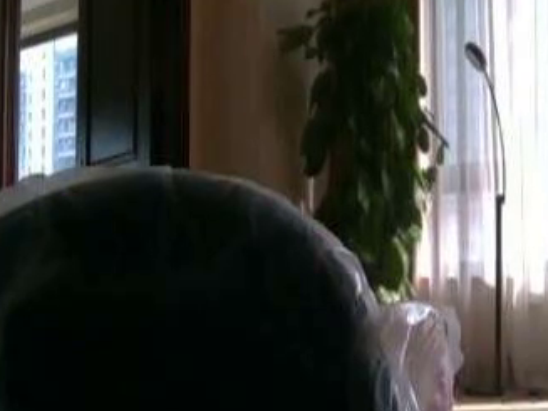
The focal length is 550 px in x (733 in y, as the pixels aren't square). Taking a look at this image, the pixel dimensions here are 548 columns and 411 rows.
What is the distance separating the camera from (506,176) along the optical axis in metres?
2.872

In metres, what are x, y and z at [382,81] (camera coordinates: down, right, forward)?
(-0.436, 0.514, 2.558)

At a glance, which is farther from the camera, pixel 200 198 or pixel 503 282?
pixel 503 282

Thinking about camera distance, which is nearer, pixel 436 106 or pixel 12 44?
pixel 12 44

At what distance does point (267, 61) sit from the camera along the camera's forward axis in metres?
2.767

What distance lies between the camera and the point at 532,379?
267.4 cm

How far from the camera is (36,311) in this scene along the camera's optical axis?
219 millimetres

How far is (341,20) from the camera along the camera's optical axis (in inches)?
103.55

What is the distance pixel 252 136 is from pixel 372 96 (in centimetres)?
60.0

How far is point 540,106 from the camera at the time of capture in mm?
2807

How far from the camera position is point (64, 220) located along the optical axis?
0.222m

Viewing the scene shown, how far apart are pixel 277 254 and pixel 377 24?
8.072 ft

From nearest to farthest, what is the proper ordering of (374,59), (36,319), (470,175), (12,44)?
(36,319), (12,44), (374,59), (470,175)

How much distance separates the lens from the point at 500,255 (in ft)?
9.177

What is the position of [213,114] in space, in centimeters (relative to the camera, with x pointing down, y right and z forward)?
(-33.2, -28.9, 282.3)

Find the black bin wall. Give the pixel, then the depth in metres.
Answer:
(104, 400), 0.221 metres

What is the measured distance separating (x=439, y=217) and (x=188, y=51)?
151.5 cm

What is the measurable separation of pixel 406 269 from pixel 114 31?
1802 millimetres
